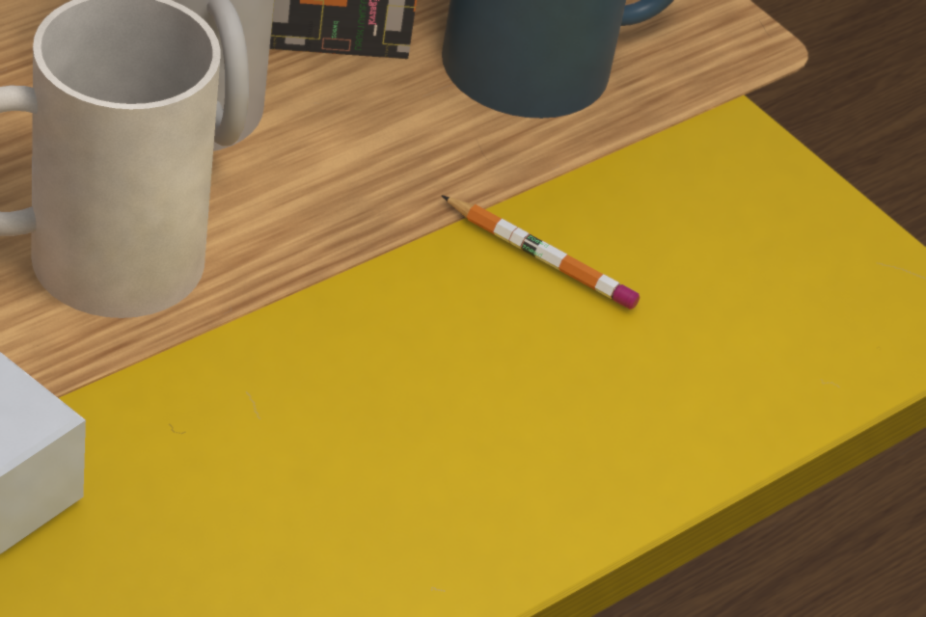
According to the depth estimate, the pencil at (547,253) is 107cm from the camera.
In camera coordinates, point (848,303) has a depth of 108cm.
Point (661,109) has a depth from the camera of 116cm.
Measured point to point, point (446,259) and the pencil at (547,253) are 4cm apart.
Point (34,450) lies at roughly 90cm from the camera.
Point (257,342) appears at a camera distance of 102cm.
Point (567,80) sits 113cm from the camera.
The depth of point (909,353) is 106cm.
